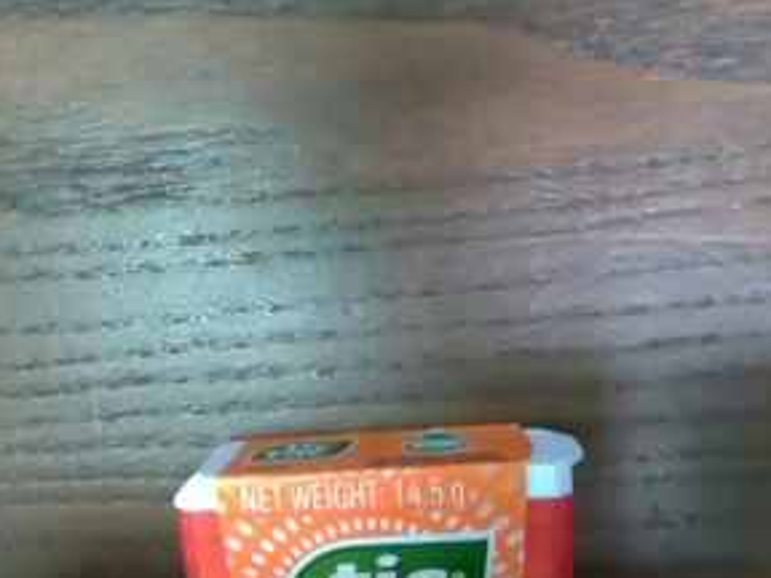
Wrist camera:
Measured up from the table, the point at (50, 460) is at 0 cm.
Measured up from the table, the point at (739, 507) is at 0 cm.
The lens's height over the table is 9 cm.
